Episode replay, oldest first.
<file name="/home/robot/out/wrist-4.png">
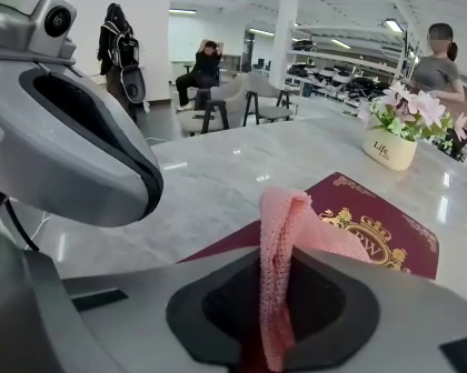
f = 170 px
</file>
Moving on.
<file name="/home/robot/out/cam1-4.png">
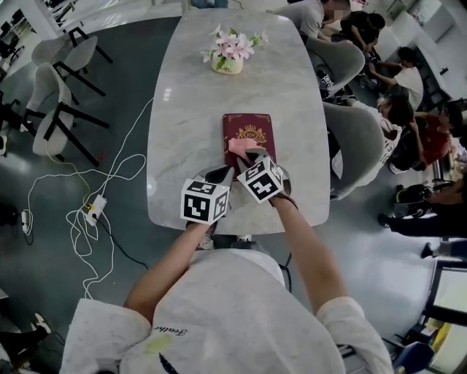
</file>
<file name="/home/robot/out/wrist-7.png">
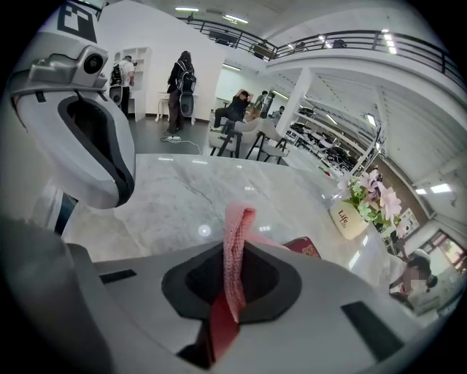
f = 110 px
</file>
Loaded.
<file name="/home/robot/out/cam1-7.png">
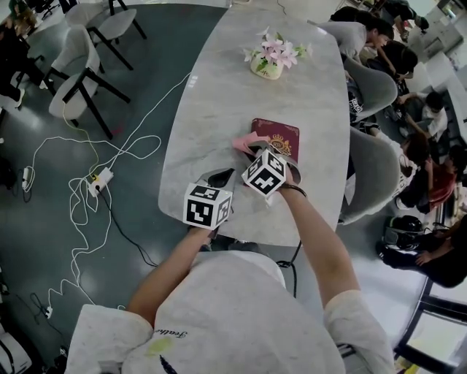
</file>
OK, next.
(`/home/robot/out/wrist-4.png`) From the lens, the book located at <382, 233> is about 11.7 cm away.
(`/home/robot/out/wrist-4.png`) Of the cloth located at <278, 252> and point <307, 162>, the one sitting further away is point <307, 162>.
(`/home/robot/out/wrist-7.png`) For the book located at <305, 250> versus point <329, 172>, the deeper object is point <329, 172>.
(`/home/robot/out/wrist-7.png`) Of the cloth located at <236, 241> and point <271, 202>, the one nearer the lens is the cloth located at <236, 241>.
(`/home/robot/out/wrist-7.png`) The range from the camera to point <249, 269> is 7.8 cm.
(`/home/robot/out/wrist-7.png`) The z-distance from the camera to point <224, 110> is 246.5 cm.
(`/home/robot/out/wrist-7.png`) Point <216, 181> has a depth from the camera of 23.5 cm.
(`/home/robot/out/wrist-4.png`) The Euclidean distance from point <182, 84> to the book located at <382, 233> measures 315.8 cm.
